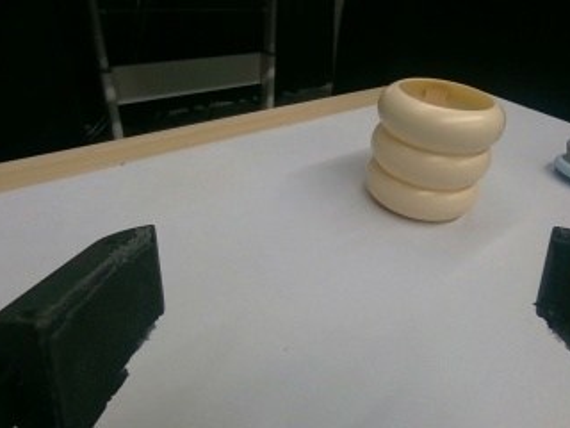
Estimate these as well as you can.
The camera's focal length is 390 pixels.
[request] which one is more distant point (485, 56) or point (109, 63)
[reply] Point (109, 63).
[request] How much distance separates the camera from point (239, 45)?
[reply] 184.1 cm.
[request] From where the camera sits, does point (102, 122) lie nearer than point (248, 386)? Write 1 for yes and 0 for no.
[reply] 0
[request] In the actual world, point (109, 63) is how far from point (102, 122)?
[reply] 25.6 cm.
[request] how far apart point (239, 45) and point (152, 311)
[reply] 194.5 cm.
